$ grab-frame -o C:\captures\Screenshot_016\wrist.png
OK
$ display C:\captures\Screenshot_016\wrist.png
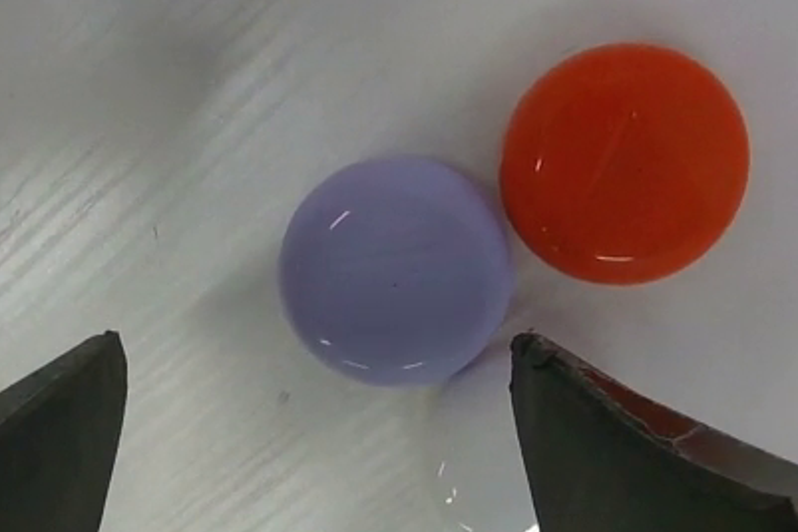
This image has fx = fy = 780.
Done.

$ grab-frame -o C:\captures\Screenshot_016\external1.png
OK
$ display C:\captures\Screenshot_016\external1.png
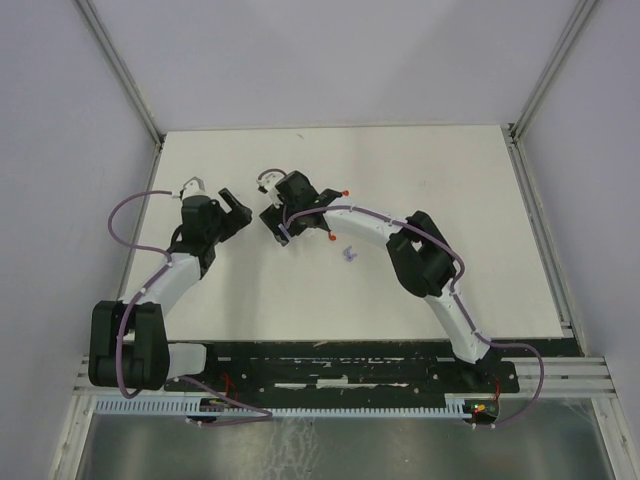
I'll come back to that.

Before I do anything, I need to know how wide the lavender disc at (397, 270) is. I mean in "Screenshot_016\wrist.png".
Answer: 4.8 centimetres
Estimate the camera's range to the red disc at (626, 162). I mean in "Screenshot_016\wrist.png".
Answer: 14.9 centimetres
